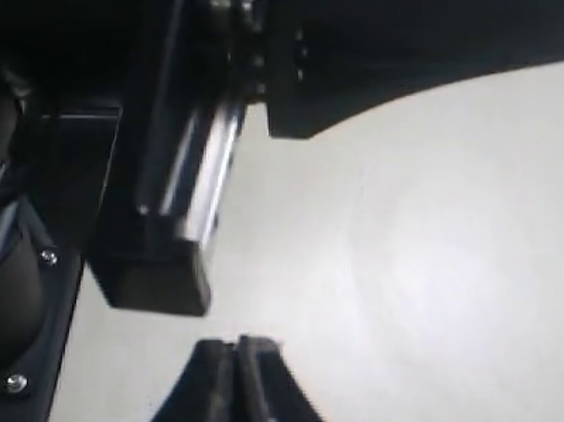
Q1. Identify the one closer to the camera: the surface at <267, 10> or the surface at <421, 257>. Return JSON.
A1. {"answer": "surface at <267, 10>"}

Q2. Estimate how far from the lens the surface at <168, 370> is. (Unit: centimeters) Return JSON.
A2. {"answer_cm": 37.5}

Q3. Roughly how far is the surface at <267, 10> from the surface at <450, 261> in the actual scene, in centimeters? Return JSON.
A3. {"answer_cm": 35.1}

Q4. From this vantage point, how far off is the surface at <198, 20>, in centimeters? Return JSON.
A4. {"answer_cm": 12.4}

